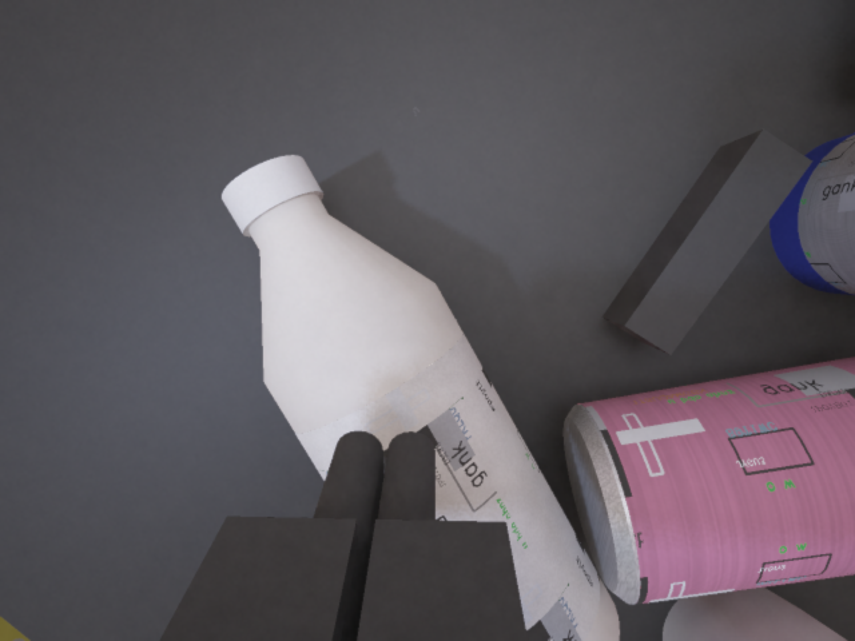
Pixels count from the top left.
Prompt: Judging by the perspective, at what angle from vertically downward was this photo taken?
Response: approximately 8°

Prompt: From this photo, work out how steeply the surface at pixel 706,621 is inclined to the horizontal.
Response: approximately 78°

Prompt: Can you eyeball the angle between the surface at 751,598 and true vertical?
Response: approximately 14°

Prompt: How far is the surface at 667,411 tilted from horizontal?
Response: approximately 73°

